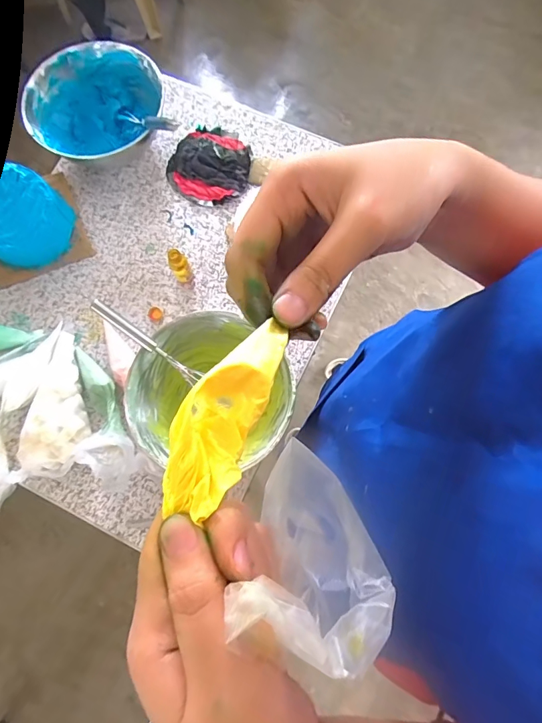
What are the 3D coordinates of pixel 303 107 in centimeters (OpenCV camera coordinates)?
(12.4, -96.9, 157.6)

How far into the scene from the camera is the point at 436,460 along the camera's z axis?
21.6 cm

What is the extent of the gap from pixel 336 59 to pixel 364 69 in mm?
116

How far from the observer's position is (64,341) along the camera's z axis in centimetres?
70.4

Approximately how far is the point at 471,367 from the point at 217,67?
1777 millimetres

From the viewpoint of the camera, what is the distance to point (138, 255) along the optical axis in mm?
745

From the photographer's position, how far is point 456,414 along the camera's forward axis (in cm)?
21.8

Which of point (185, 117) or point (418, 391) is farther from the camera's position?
point (185, 117)

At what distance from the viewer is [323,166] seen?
17.8cm

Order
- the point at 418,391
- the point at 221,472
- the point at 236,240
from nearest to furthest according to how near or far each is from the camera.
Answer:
the point at 221,472 → the point at 236,240 → the point at 418,391

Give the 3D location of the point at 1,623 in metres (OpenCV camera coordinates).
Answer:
(-0.817, 0.795, 1.253)

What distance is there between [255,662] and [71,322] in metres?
0.699

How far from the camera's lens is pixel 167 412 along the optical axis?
65.6 cm

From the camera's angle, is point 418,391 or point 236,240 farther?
point 418,391

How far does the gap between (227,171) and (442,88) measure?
1.321 m

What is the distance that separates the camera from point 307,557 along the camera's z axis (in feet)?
0.608

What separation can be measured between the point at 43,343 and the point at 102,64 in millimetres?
510

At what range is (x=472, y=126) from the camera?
154.2 centimetres

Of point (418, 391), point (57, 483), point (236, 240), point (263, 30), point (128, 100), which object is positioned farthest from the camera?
point (263, 30)

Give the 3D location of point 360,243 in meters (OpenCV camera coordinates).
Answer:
(0.039, -0.051, 0.179)

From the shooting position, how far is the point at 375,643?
13.6 centimetres

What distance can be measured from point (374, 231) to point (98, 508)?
642mm

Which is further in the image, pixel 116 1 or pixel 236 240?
pixel 116 1
